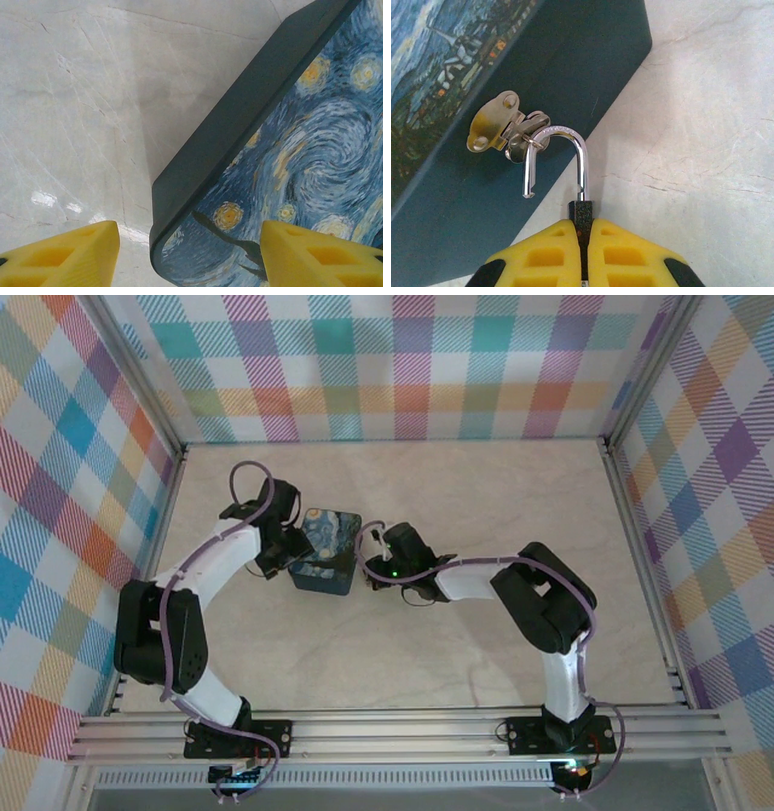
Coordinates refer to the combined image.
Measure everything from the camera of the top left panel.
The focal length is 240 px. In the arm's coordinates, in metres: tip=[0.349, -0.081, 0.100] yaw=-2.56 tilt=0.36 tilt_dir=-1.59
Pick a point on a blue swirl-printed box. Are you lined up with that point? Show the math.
Blue swirl-printed box: at (299, 150)
Going straight down, the gripper lands at: (189, 230)
Gap right in the image ≈ 0.049 m
Gap up in the image ≈ 0.031 m
Image right, in the arm's axes = (cos(yaw), sin(yaw)) = (cos(-2.56), sin(-2.56)) = (-0.836, -0.549)
Image up, in the arm's axes = (-sin(yaw), cos(yaw)) = (0.549, -0.836)
Move = gap right × image right + gap up × image up = 0.049 × (-0.836, -0.549) + 0.031 × (0.549, -0.836) = (-0.024, -0.053) m
New position = tip + move = (0.349, -0.081) + (-0.024, -0.053) = (0.325, -0.134) m
Length of the move = √((-0.024)² + (-0.053)²) = 0.058 m
Lined up (within 0.02 m)? 0.058 ≥ 0.02, so no
